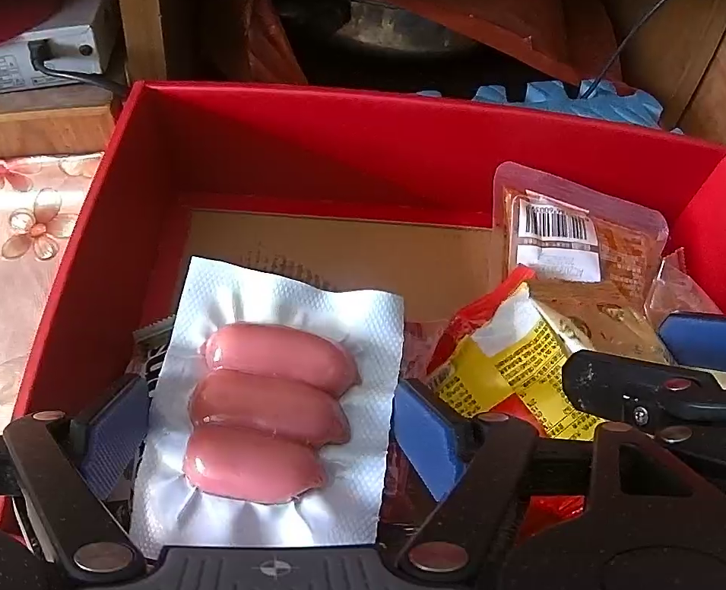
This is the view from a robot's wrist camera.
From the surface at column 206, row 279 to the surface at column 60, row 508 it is 10.1 centimetres.
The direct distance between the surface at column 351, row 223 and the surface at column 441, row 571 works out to 21.6 centimetres.
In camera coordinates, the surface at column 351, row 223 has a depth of 26.6 centimetres.
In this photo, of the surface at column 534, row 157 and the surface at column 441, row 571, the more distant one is the surface at column 534, row 157.
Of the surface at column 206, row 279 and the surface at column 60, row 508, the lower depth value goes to the surface at column 60, row 508.
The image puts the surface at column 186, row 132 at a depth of 22.7 centimetres.
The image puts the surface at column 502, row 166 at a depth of 23.7 centimetres.
